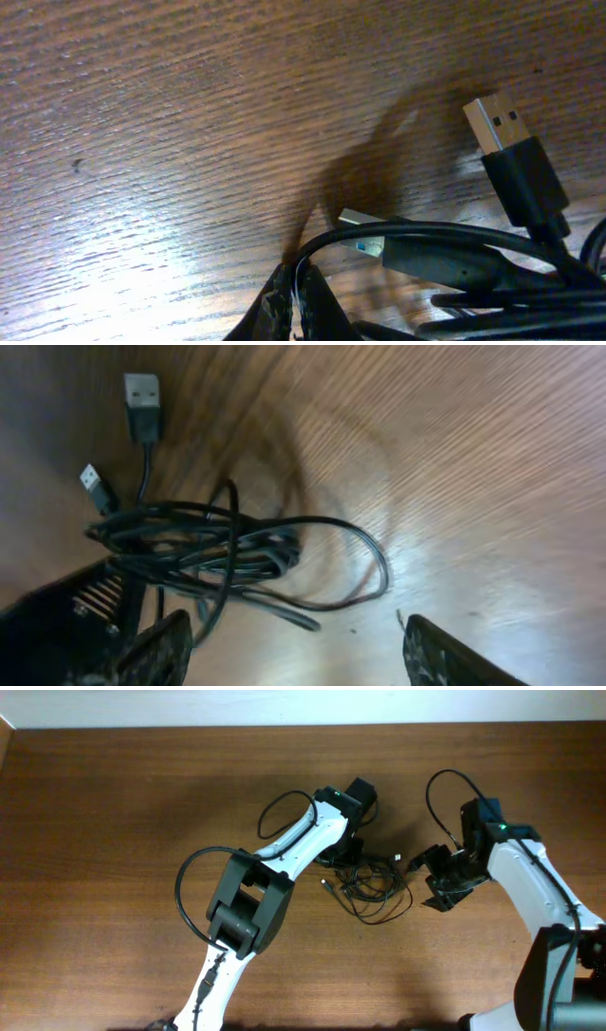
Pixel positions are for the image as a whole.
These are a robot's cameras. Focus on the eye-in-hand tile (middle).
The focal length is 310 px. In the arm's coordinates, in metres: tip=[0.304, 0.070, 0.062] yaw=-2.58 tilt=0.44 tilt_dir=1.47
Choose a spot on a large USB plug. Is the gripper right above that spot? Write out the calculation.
Large USB plug: pixel (142, 391)
Where the gripper would land: (343, 487)
Offset right in the picture ≈ -0.093 m
Offset up in the picture ≈ 0.036 m
Picture right, in the arm's axes = (cos(yaw), sin(yaw)) = (cos(-2.58), sin(-2.58)) = (-0.846, -0.533)
Picture up, in the arm's axes = (-sin(yaw), cos(yaw)) = (0.533, -0.846)
Move = offset right × picture right + offset up × picture up = -0.093 × (-0.846, -0.533) + 0.036 × (0.533, -0.846) = (0.098, 0.019) m
Target = tip + move = (0.304, 0.070) + (0.098, 0.019) = (0.402, 0.089) m
Distance to move = √(0.098² + 0.019²) = 0.100 m
Lined up (within 0.02 m)? 0.100 ≥ 0.02, so no
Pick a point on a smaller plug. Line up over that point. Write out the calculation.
Smaller plug: pixel (93, 478)
Where the gripper would land: (343, 487)
Offset right in the picture ≈ -0.155 m
Offset up in the picture ≈ -0.024 m (measured in the arm's xy plane; from this camera angle, the point appears above the landing spot)
Picture right, in the arm's axes = (cos(yaw), sin(yaw)) = (cos(-2.58), sin(-2.58)) = (-0.846, -0.533)
Picture up, in the arm's axes = (-sin(yaw), cos(yaw)) = (0.533, -0.846)
Move = offset right × picture right + offset up × picture up = -0.155 × (-0.846, -0.533) + (-0.024) × (0.533, -0.846) = (0.118, 0.103) m
Target = tip + move = (0.304, 0.070) + (0.118, 0.103) = (0.422, 0.173) m
Distance to move = √(0.118² + 0.103²) = 0.157 m
Lined up to begin with (within 0.02 m)? 0.157 ≥ 0.02, so no
